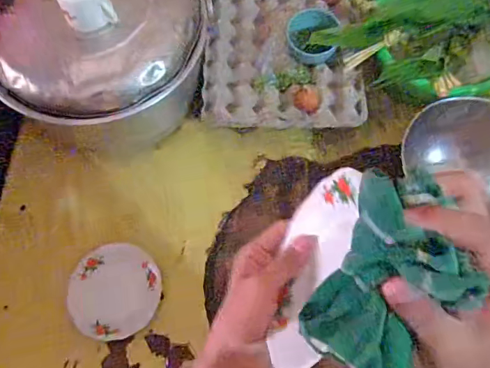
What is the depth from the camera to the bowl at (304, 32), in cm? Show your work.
Opposite edges: (312, 7), (312, 66)
Real size parallel to the image plane ≈ 10.8 cm
Apparent size = 66 − 7 = 59 px
Focal length ≈ 440 px
Depth = focal length × real size / apparent size = 440 × 10.8 / 59 = 80.5 cm
